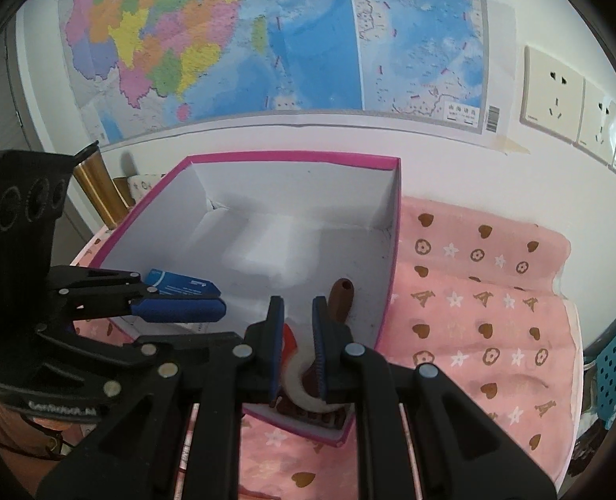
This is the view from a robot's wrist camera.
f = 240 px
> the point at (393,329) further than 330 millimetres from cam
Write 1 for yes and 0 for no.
0
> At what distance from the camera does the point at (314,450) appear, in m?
About 0.151 metres
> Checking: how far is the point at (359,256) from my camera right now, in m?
About 0.273 metres
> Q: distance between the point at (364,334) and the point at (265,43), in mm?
About 320 millimetres
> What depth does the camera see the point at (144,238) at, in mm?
About 261 millimetres
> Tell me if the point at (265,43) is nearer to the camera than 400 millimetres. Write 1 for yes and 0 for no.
1
